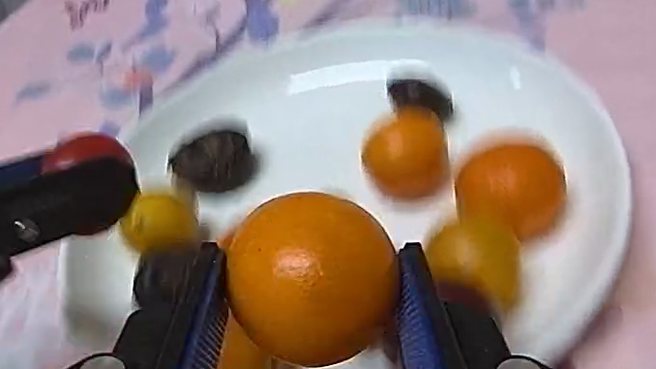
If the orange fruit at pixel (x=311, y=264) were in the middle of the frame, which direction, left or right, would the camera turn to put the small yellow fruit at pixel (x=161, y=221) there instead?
Left.
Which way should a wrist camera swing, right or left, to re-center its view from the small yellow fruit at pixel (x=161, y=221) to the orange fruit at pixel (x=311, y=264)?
Right.
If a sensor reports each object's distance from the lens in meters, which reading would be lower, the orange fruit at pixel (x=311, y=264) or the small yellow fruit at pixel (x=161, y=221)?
The orange fruit.
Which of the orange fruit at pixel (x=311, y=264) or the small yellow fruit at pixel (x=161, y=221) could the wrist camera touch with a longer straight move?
The small yellow fruit.
